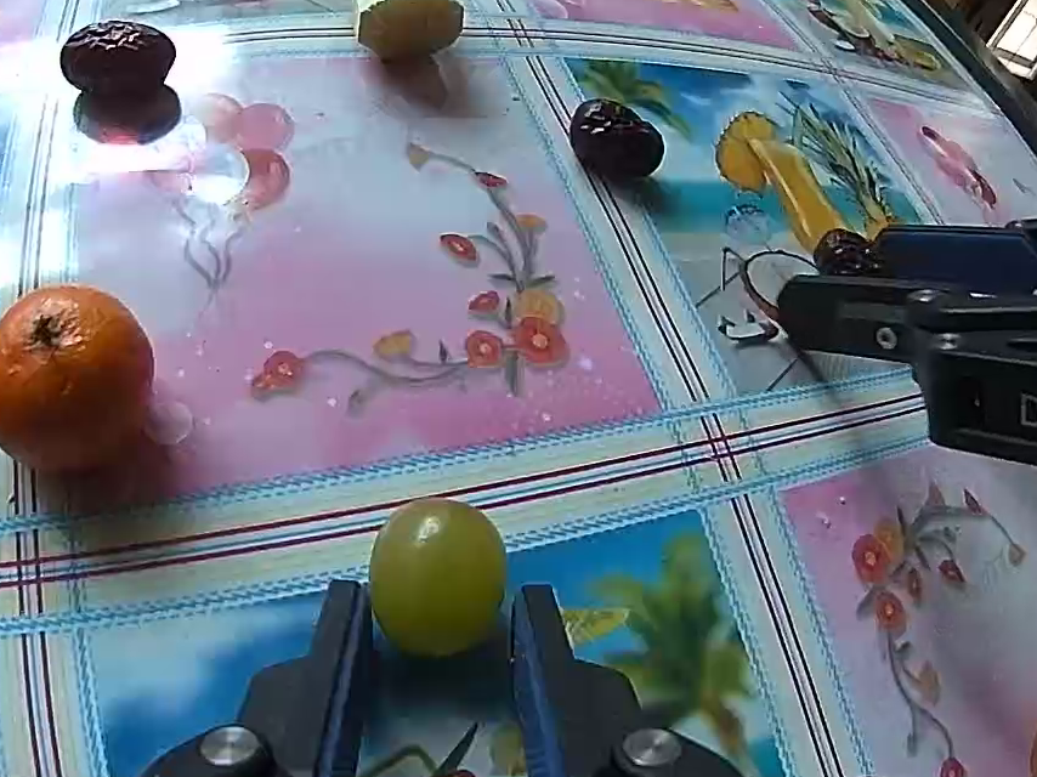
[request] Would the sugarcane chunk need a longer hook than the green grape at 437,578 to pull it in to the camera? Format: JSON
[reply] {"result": "yes"}
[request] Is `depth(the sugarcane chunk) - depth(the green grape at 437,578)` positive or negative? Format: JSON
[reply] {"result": "positive"}
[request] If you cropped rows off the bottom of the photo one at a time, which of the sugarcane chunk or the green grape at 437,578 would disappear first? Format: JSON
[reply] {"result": "the green grape"}
